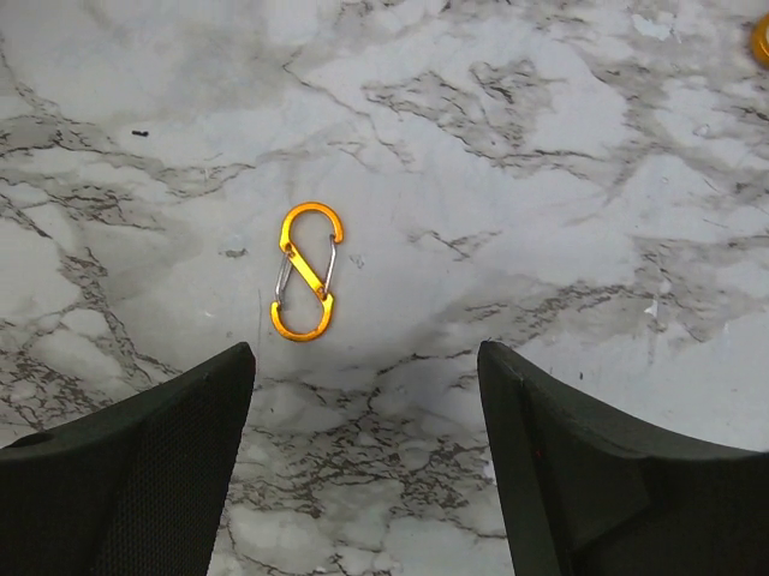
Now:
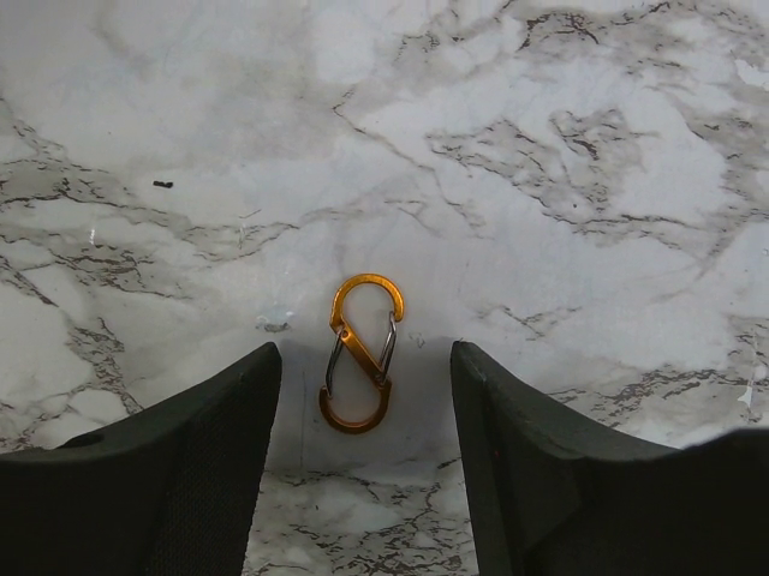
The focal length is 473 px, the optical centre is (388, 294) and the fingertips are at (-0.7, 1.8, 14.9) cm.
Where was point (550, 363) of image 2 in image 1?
[475, 280]
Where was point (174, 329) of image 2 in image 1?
[150, 256]
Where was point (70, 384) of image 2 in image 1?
[61, 304]
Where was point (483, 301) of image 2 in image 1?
[414, 227]
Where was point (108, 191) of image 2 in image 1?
[94, 140]
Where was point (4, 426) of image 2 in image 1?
[6, 341]
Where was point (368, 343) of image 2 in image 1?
[313, 262]
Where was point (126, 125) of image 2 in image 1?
[109, 85]
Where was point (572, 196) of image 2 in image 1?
[491, 134]
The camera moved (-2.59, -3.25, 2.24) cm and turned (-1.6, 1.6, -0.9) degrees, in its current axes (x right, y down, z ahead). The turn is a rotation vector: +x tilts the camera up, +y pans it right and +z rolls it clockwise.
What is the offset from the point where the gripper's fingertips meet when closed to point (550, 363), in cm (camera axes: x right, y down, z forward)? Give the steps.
In image 1: (475, 280)
Lens distortion: small
Without the rotation = (475, 280) rotated by (1.6, -1.6, 0.9) degrees = (462, 268)
Parallax in y = 268 - 363 = -95 px
Pixels from centre = 268 - 294 = -26 px
Depth = (focal length * move down - pixels from centre * move ahead) / parallax = (473 * (-3.25) - (-26) * 2.24) / (-95) = (-1537.25 - (-58.24)) / (-95) = -1479.01 / (-95) = 15.6 cm
Right of the camera = (x - centre x) * depth / focal length = (550 - 388) * 15.6 / 473 = 5.3 cm
Down from the camera = (y - centre y) * depth / focal length = (363 - 294) * 15.6 / 473 = 2.3 cm
Offset = (right, down, depth) - fingertips = (5.3, 2.3, 15.6) - (-0.7, 1.8, 14.9) = (6.0, 0.5, 0.7) cm
Between the fingers? no
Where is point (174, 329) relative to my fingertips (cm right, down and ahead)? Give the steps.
In image 1: (150, 256)
Lens distortion: small
Without the rotation = (150, 256) rotated by (1.6, -1.6, 0.9) degrees = (133, 238)
Parallax in y = 238 - 329 = -91 px
Pixels from centre = 238 - 294 = -56 px
Depth = (focal length * move down - pixels from centre * move ahead) / parallax = (473 * (-3.25) - (-56) * 2.24) / (-91) = (-1537.25 - (-125.44)) / (-91) = -1411.81 / (-91) = 15.5 cm
Right of the camera = (x - centre x) * depth / focal length = (174 - 388) * 15.5 / 473 = -7.0 cm
Down from the camera = (y - centre y) * depth / focal length = (329 - 294) * 15.5 / 473 = 1.1 cm
Offset = (right, down, depth) - fingertips = (-7.0, 1.1, 15.5) - (-0.7, 1.8, 14.9) = (-6.3, -0.7, 0.6) cm
Between the fingers? no
